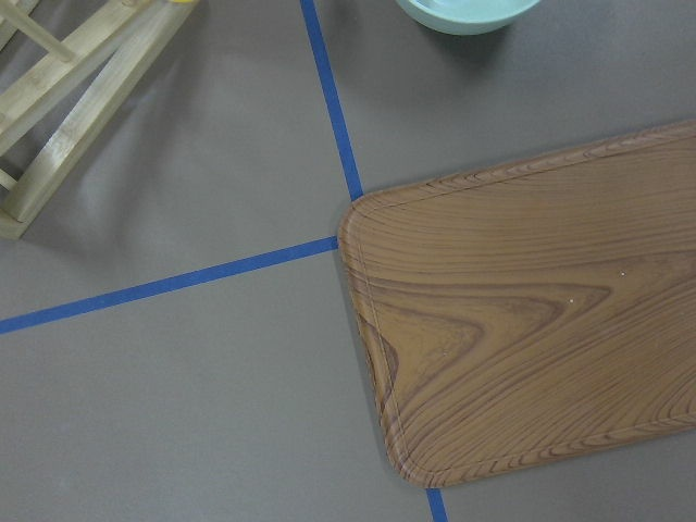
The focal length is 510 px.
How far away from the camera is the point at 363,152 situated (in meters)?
0.382

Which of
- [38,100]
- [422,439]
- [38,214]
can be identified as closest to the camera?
[38,100]

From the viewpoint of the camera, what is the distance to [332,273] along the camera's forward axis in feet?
1.238

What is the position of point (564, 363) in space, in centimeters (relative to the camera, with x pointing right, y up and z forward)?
(15.4, -7.1, 36.1)

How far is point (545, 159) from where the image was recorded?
1.210 feet

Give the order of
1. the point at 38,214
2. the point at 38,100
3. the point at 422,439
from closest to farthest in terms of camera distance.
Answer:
the point at 38,100 < the point at 422,439 < the point at 38,214

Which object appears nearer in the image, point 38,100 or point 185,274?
point 38,100

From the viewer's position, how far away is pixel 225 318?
1.238ft

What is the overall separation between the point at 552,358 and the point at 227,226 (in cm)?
25.6

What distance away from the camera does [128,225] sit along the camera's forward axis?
15.04 inches

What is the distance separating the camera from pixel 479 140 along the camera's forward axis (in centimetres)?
38.0

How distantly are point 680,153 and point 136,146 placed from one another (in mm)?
404

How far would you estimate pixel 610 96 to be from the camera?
14.92 inches

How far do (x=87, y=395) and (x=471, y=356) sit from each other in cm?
28.4

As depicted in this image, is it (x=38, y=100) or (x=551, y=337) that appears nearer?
(x=38, y=100)

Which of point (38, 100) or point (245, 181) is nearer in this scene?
point (38, 100)

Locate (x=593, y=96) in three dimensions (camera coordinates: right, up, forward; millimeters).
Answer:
(184, 126, 380)

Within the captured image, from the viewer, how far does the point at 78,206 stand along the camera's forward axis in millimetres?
383

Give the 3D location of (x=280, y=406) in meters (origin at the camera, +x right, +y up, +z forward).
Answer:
(-0.050, -0.105, 0.373)

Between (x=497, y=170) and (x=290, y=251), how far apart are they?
163 millimetres

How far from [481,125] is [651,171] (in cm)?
12.7

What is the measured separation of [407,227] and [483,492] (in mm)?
199

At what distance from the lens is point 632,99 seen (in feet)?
1.241
